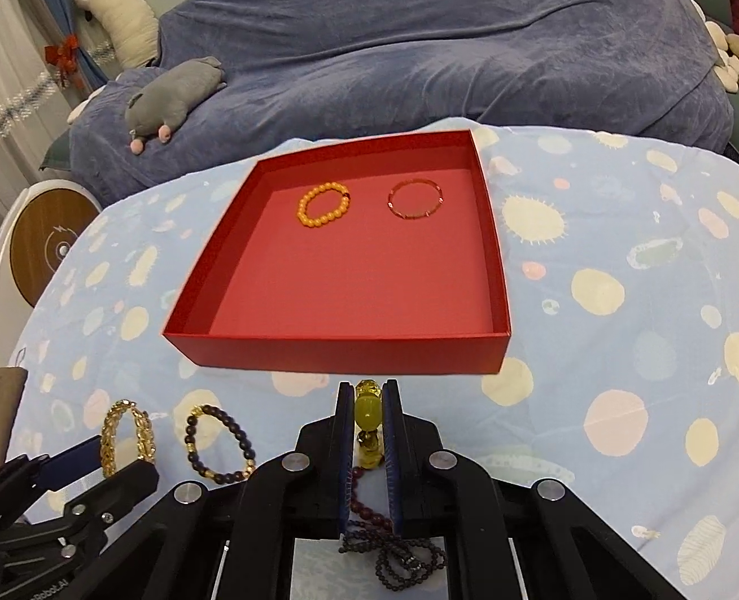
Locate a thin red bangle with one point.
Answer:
(416, 198)

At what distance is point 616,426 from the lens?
16.9 cm

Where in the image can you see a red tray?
[344, 352]

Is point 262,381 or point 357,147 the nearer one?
point 262,381

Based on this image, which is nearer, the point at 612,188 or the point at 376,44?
the point at 612,188

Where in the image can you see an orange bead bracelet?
(323, 205)

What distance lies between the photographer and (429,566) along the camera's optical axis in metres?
0.149

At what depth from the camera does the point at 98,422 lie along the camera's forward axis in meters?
0.255

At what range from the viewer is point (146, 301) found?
341mm

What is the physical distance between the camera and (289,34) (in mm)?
970

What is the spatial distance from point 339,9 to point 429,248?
1133 millimetres

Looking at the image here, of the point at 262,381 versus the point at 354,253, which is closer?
the point at 262,381

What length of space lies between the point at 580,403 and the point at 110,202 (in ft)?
4.799

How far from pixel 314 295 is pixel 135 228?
39.1 centimetres

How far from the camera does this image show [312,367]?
23.4 centimetres

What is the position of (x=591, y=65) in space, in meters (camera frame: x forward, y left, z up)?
(0.622, -0.582, 0.620)

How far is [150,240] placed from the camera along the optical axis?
0.420m

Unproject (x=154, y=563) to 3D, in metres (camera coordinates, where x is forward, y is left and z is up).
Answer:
(0.045, 0.044, -0.053)

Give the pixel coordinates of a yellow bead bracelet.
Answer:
[368,415]

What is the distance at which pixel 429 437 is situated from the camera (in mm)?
90

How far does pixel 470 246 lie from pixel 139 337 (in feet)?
1.107

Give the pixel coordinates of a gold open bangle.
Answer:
(127,437)

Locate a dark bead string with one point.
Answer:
(395,558)
